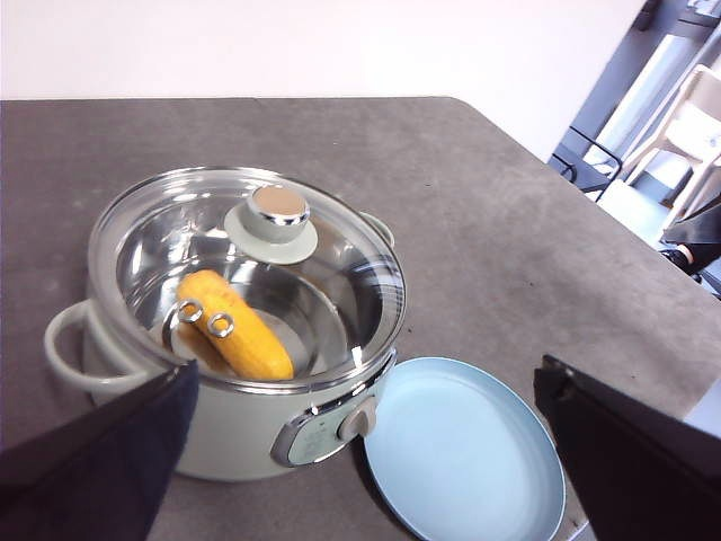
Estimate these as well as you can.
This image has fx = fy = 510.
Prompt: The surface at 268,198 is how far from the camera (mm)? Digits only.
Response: 372

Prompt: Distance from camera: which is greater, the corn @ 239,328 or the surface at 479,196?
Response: surface at 479,196

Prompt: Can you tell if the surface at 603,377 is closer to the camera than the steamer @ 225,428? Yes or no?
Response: no

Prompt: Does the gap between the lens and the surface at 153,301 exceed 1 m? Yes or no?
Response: no

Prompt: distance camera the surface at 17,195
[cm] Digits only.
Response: 56.1

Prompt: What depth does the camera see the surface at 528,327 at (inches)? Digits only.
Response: 26.5

